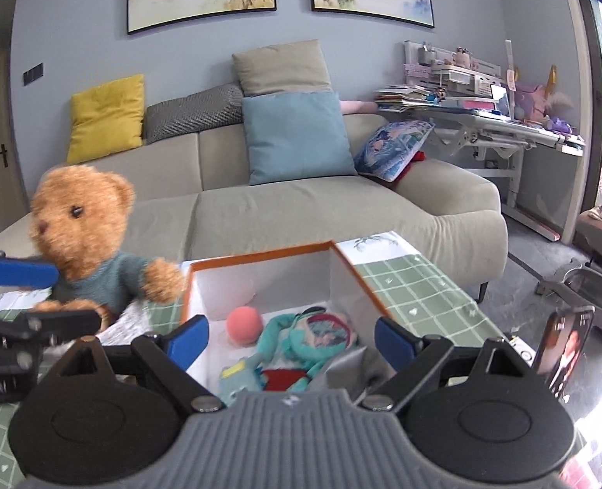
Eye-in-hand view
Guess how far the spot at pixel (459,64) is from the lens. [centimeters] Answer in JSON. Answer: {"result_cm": 124.9}
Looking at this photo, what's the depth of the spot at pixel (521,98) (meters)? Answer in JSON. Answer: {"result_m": 1.254}
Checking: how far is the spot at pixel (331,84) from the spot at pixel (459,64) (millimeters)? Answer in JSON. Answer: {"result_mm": 782}
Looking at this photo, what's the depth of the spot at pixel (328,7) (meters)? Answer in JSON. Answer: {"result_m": 1.150}
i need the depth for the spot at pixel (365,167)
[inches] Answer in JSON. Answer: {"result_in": 44.8}
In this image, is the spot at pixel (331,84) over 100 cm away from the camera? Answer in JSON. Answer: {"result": true}
